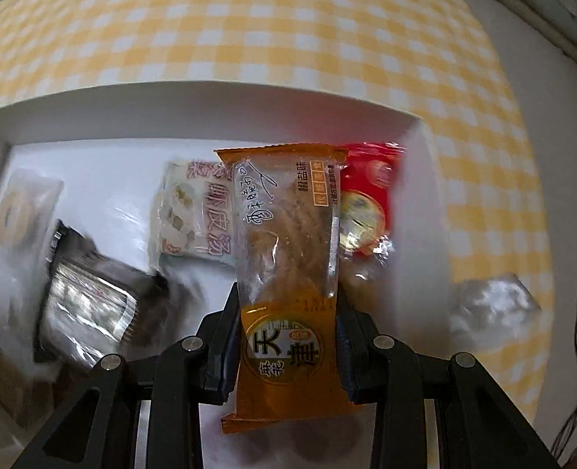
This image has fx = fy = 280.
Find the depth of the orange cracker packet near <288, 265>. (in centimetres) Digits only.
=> 9.1
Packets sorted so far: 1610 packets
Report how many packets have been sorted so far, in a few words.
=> 1610 packets
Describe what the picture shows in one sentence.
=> A black two-fingered gripper is around an orange and clear snack packet in a white container of assorted packets, which sits on a yellow and white checked cloth.
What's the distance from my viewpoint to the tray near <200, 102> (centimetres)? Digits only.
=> 11.2
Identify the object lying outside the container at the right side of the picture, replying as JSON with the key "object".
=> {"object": "crumpled clear wrapper"}
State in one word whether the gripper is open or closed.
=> Open
